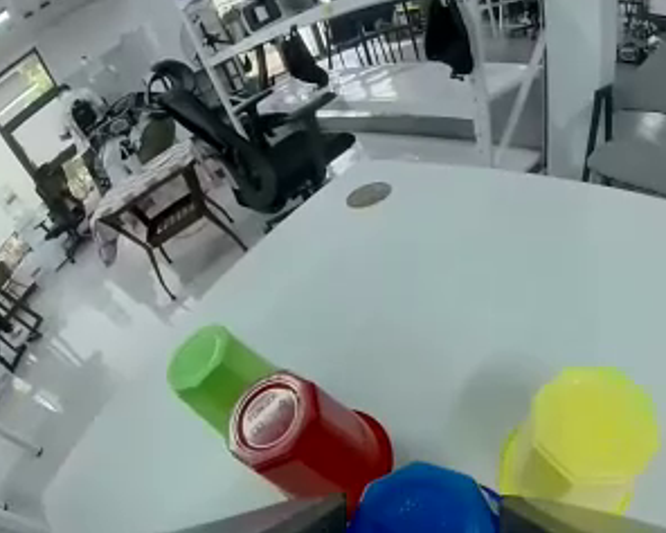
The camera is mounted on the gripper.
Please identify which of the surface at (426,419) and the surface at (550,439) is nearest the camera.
surface at (550,439)
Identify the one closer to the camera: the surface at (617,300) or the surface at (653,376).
surface at (653,376)
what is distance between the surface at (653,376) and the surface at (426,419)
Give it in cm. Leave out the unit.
14.9
